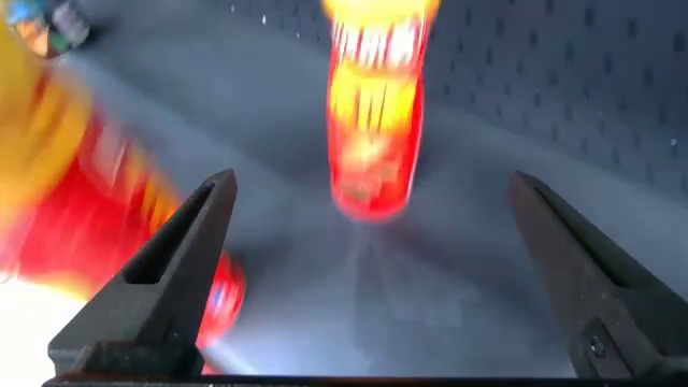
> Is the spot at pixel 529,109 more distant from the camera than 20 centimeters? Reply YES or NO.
YES
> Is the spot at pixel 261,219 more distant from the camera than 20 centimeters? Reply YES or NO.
YES
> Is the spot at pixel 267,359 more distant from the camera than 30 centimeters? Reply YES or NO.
NO
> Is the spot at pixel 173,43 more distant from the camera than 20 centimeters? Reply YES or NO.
YES
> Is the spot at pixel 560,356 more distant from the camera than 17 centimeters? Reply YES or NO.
YES
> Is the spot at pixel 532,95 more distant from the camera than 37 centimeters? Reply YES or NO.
NO
